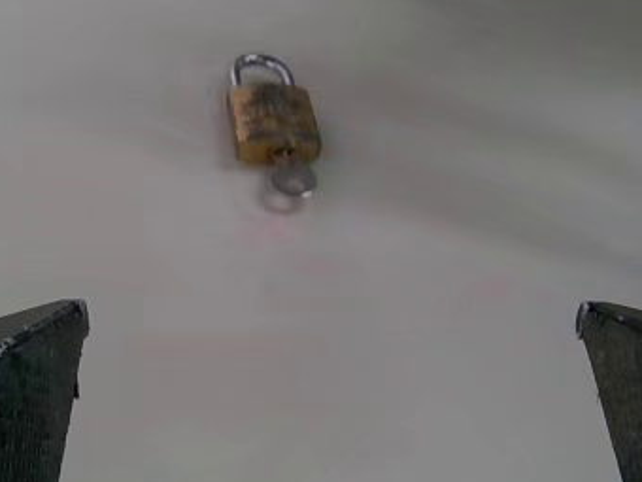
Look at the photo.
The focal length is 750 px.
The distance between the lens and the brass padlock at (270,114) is 199 mm.
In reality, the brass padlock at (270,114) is 22 mm wide.
